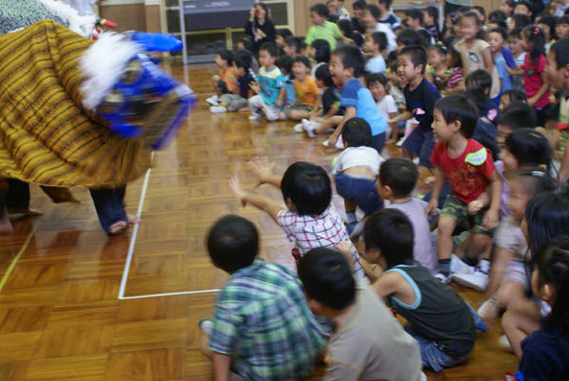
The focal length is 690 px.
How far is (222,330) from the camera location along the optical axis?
215cm

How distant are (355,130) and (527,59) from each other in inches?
94.0

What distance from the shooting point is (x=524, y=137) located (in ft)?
9.35

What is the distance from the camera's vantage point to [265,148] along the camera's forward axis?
17.9 feet

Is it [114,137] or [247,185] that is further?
[247,185]

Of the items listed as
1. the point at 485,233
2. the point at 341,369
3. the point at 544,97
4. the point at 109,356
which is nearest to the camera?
the point at 341,369

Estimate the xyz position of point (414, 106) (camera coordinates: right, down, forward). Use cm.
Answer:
(81, -52, 428)

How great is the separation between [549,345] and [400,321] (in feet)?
2.97

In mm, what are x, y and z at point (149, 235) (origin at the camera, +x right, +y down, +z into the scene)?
(-723, 242, 3720)

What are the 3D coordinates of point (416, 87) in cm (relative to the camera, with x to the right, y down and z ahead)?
(81, -63, 425)

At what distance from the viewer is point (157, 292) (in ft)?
10.0

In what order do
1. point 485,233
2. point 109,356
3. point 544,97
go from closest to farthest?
point 109,356, point 485,233, point 544,97

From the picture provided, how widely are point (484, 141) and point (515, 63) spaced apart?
3.04 m

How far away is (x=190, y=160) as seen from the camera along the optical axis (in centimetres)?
515

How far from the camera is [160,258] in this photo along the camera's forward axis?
3.41 meters

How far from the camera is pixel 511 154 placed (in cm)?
289

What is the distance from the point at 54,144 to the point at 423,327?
6.98ft

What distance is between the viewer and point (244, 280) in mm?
2173

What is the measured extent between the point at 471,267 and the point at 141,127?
164 centimetres

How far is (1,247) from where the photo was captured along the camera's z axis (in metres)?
3.69

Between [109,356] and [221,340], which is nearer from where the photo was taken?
[221,340]

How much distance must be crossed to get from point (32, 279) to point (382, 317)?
6.69 ft

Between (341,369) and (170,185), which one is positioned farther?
(170,185)
